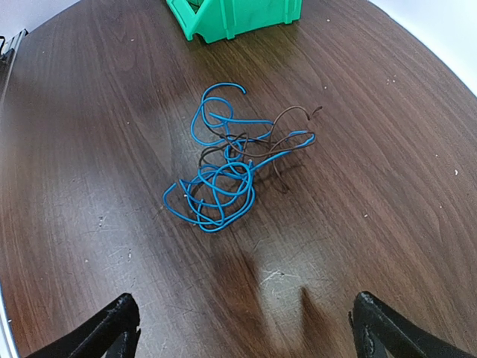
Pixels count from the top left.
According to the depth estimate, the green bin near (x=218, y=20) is 0.273 meters from the camera.
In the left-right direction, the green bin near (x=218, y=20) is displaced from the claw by 0.033 meters to the left.
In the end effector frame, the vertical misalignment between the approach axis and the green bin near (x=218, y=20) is 0.156 meters up.
